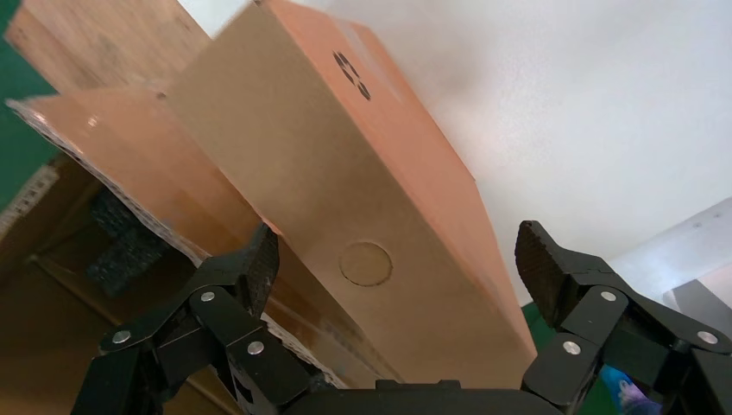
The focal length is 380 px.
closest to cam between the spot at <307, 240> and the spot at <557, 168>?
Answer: the spot at <307, 240>
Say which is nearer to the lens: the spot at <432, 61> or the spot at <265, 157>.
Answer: the spot at <265, 157>
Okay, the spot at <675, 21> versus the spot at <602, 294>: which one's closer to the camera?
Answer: the spot at <602, 294>
